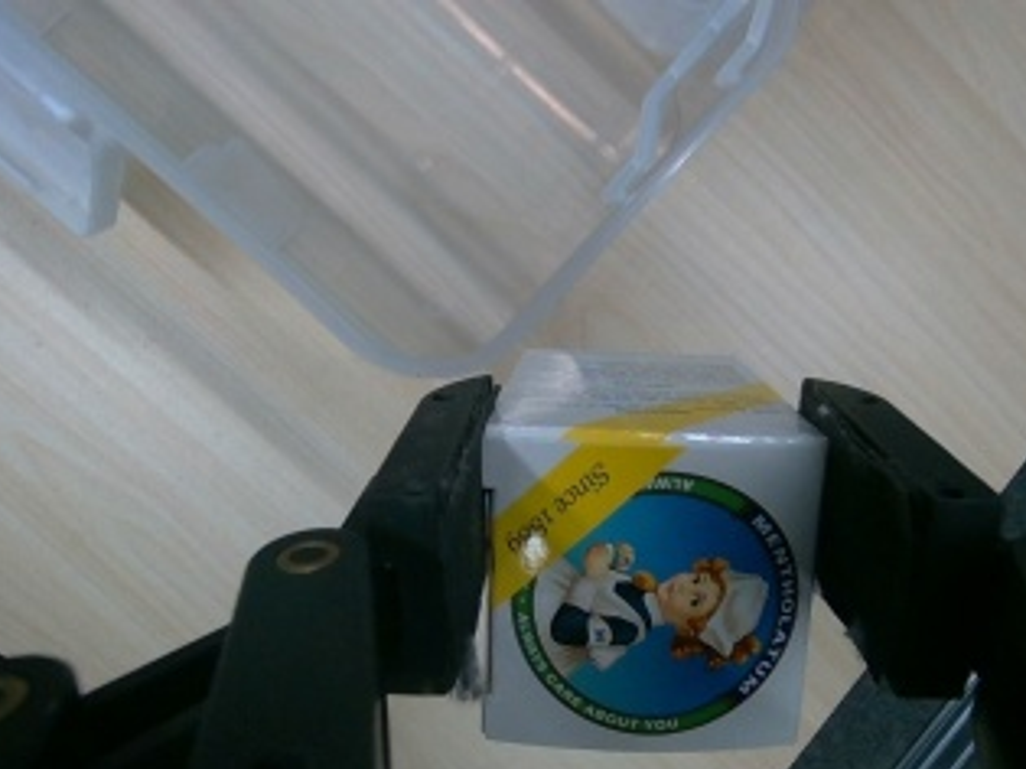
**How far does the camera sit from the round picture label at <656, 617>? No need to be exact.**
around 0.08 m

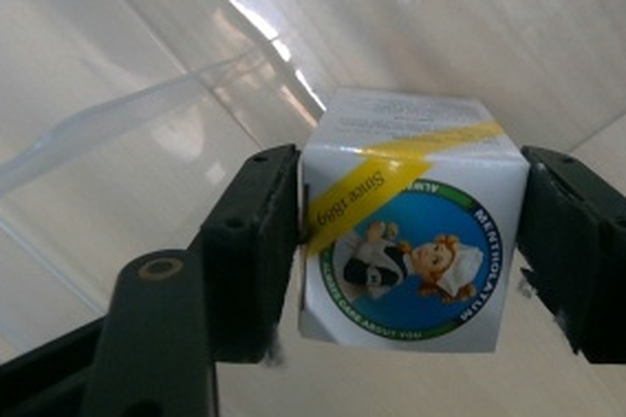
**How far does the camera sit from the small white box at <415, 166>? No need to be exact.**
around 0.08 m

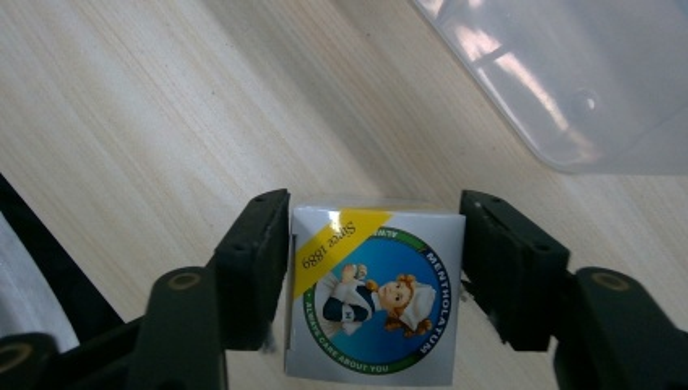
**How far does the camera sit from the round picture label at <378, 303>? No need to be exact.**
around 0.08 m

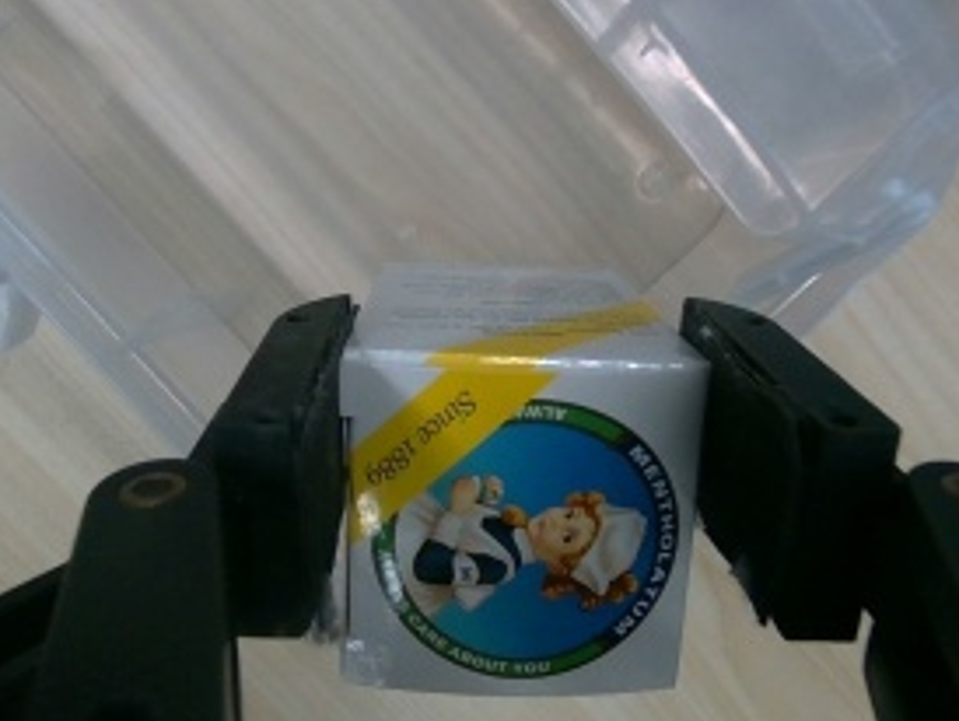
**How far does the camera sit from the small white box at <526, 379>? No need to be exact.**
around 0.08 m

